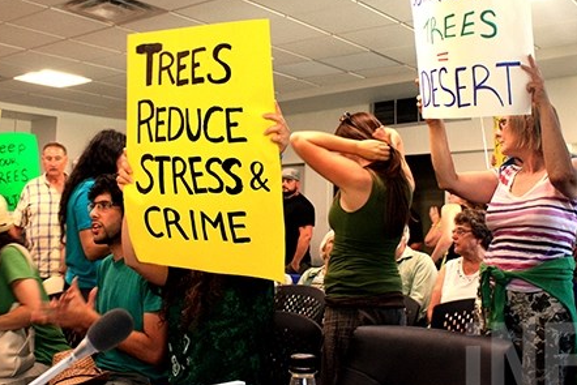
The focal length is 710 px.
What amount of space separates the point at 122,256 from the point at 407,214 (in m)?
0.88

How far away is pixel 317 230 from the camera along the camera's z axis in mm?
9570

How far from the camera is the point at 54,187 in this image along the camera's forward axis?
3.87 metres

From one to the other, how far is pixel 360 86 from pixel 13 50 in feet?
11.9

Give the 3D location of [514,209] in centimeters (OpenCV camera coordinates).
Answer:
(60, 4, 195)

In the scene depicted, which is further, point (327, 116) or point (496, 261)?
point (327, 116)

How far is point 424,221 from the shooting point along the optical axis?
29.8 feet

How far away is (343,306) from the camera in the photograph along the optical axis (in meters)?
2.20

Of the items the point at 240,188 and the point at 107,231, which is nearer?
the point at 240,188

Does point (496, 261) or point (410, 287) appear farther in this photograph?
point (410, 287)

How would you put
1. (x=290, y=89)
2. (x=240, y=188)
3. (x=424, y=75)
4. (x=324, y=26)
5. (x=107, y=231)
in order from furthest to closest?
1. (x=290, y=89)
2. (x=324, y=26)
3. (x=107, y=231)
4. (x=424, y=75)
5. (x=240, y=188)

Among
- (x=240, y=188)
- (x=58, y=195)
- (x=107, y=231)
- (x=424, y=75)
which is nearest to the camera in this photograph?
(x=240, y=188)

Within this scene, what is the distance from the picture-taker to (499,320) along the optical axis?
6.23 feet

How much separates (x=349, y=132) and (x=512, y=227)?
606 millimetres

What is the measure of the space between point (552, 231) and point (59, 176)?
291 cm

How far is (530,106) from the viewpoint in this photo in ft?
5.70

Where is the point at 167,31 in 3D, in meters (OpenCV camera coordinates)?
(-0.25, -0.34, 1.46)

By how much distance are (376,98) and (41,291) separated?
6.59 meters

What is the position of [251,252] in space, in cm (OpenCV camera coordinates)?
(-7, 12, 140)

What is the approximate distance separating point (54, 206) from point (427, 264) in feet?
6.63

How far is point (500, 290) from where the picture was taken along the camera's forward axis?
6.25ft

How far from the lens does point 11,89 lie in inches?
326

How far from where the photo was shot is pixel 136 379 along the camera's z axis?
1.92 m
